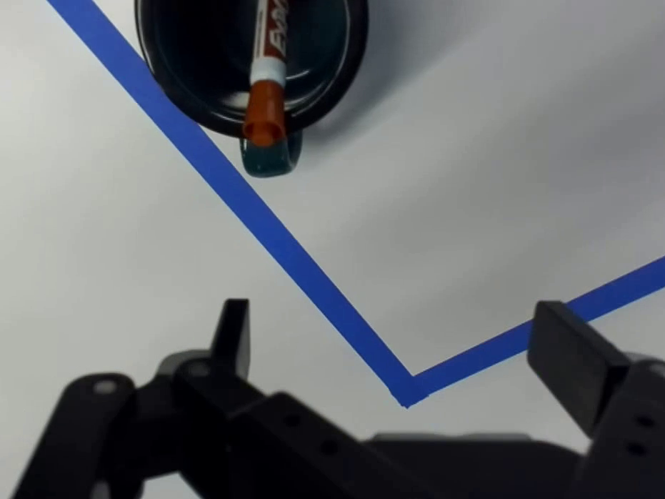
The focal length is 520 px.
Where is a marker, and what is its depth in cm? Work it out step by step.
Position in the image: (265, 116)
Endpoints: (250, 72), (285, 73)
Size in pixels = sqrt((285 - 250)**2 + (73 - 72)**2) = 35 px
Physical size ~ 1.6 cm
Depth = focal length * physical size / size in pixels = 520 * 1.6 / 35 = 23.8 cm
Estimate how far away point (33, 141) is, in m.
0.367
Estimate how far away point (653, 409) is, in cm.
9.5
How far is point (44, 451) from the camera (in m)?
0.090
